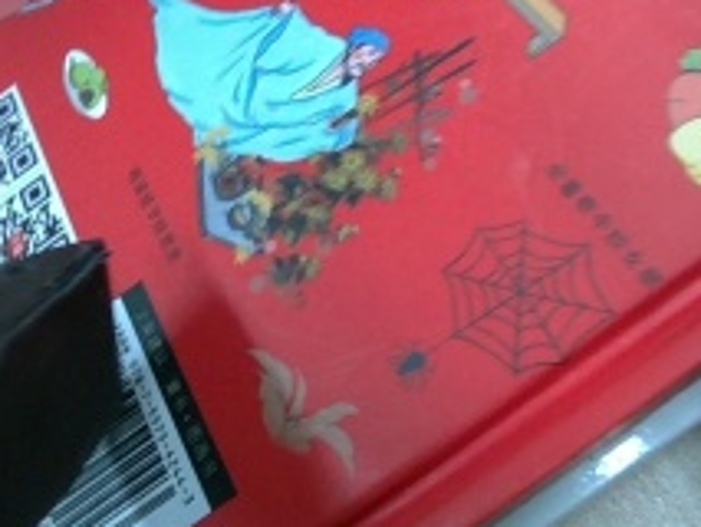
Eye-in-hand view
Between point [133, 14] and point [518, 485], the one more in the foreground is point [518, 485].
The estimated depth of the book @ [442, 107] from the camera is 9 cm.
The vector from the book @ [442, 107] to point [462, 232] has a length of 2 cm.
In this image, the depth of point [442, 215] is roughly 9 cm.
A string stretched from point [663, 456] to point [442, 215] would measure 5 cm.
Seen from the camera, point [505, 337] lies at a depth of 8 cm.
Of point [663, 456] and point [462, 489], the one in front from the camera's view is point [462, 489].
